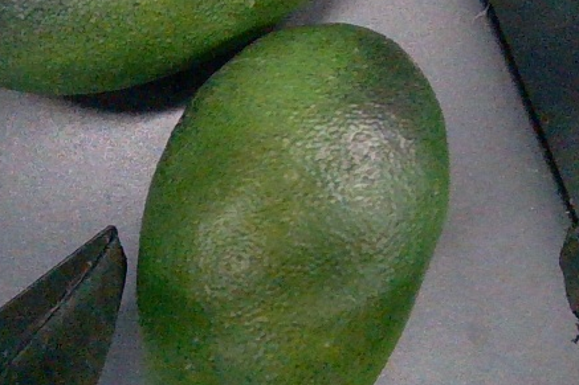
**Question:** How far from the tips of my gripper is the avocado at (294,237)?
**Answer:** 1.6 cm.

